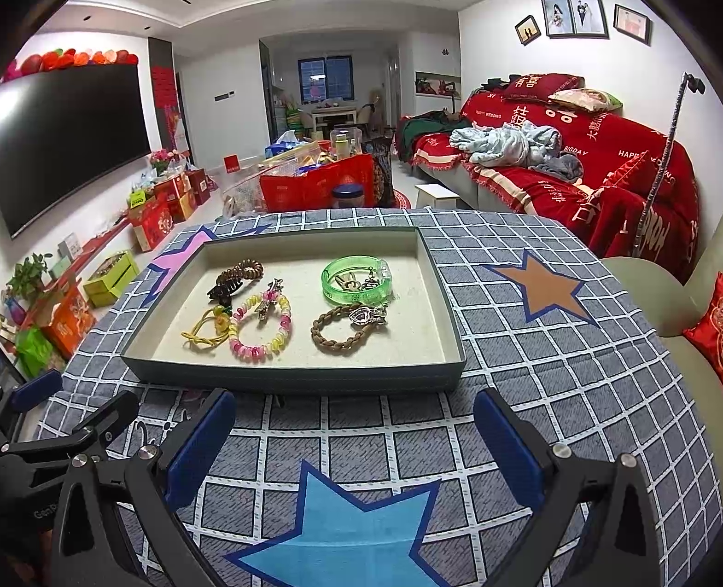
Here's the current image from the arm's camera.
**Question:** how far past the spot at pixel (358,546) is the spot at pixel (319,286), depth-wise
Use m.
**Answer:** 0.187 m

**Question:** From where the camera is, is the spot at pixel (294,235) the more distant one compared to the spot at pixel (556,167)? Write 1 for yes and 0 for no.
**Answer:** 0

**Question:** What depth does the camera see the spot at pixel (531,123) at, in m?
**Answer:** 1.380 m

**Question:** How far does the spot at pixel (498,194) lie from the point of view of this shot, in m?
**Answer:** 1.194 m

**Question:** Work out how far the spot at pixel (476,119) is from the camera's viewpoint. Use m.
**Answer:** 2.198 m

**Question:** Measure the spot at pixel (294,235) to the spot at pixel (498,194), straight line. Use m.
**Answer:** 1.204 m

**Question:** What is the distance between the spot at pixel (476,119) and the spot at pixel (358,546), measured point to point, in m?
**Answer:** 2.991 m

